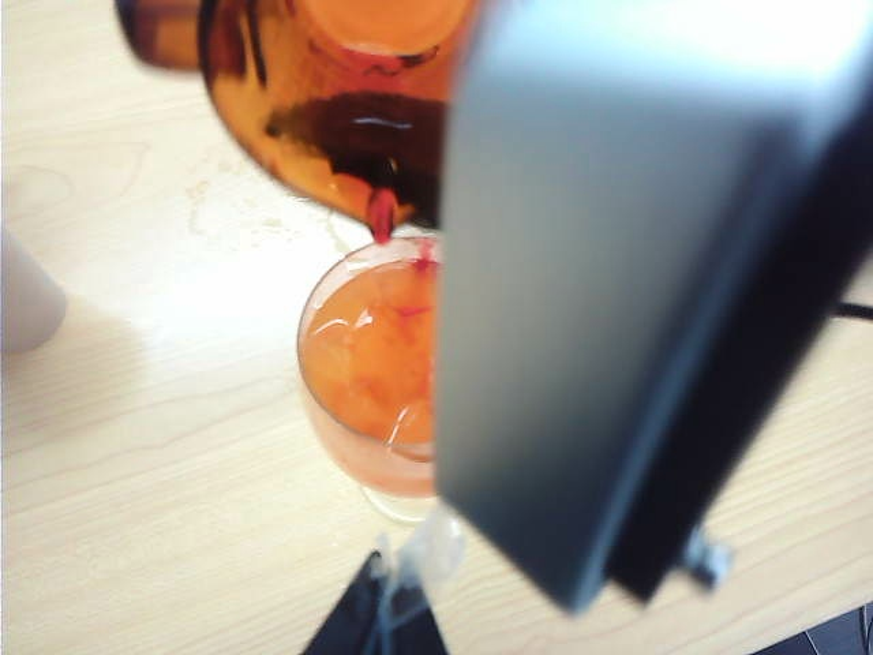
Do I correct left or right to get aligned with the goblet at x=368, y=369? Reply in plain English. Should be left.
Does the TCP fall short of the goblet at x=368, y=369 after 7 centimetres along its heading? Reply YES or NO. YES.
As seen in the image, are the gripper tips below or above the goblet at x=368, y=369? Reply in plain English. In the image, the gripper tips are below the goblet at x=368, y=369.
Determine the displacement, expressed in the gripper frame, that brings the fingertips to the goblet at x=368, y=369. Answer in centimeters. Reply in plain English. Go 2 centimetres left, 2 centimetres down and 9 centimetres forward.
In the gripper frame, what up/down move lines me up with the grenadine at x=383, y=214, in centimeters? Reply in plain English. You'd move 4 centimetres up.
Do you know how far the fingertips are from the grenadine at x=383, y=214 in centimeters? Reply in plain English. Distance is 7 centimetres.
